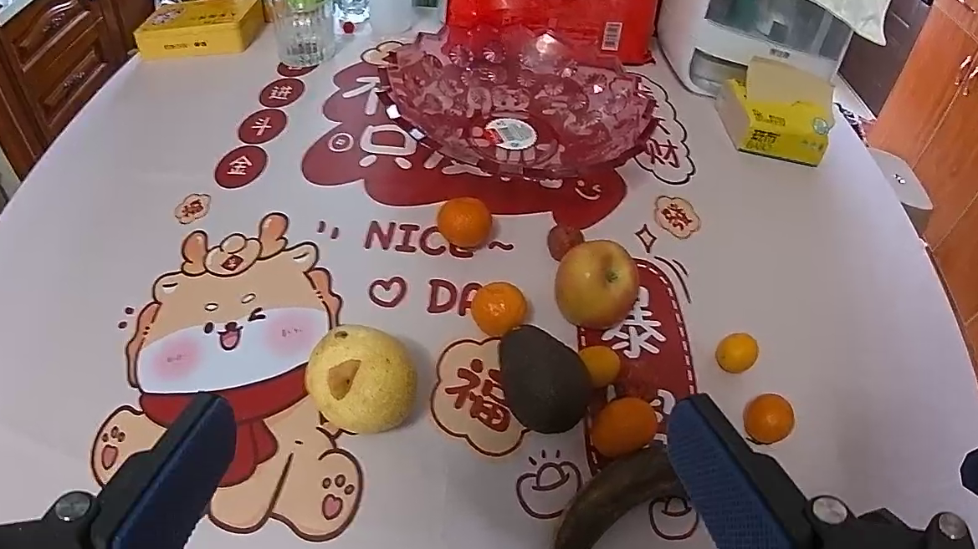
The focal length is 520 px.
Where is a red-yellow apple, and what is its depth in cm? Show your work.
Pixel: (596, 276)
Endpoints: (596, 241), (596, 328)
Apparent size = 328 - 241 = 87 px
Real size ≈ 6.3 cm
Distance = focal length * real size / apparent size = 520 * 6.3 / 87 = 37.7 cm
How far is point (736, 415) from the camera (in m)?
0.338
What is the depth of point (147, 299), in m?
0.381
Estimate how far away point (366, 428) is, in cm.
30.4
